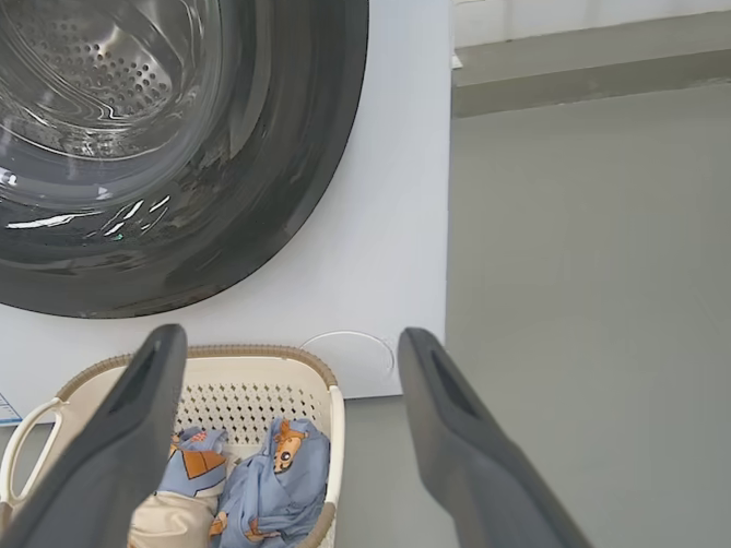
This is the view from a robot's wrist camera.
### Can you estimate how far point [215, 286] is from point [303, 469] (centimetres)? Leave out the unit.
16.3

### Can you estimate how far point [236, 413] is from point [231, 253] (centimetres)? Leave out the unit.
21.6

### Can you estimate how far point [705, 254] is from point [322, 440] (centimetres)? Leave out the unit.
58.6

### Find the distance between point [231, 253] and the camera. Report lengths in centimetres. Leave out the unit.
41.1

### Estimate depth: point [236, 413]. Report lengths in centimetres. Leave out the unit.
55.4

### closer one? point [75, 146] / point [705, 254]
point [75, 146]

